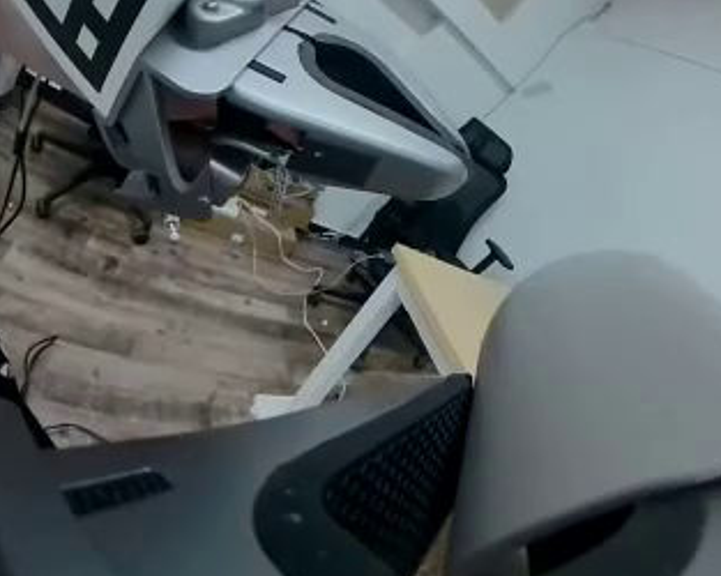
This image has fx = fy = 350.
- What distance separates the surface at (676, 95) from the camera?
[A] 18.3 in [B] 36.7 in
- [B] 36.7 in
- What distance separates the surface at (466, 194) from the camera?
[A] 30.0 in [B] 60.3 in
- [B] 60.3 in
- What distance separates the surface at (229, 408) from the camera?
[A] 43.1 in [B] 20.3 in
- [A] 43.1 in
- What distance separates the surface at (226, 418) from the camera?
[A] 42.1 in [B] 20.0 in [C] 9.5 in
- [A] 42.1 in
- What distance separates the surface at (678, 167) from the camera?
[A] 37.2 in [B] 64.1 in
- [A] 37.2 in
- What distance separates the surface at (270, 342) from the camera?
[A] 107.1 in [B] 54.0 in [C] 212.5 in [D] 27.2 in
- [B] 54.0 in
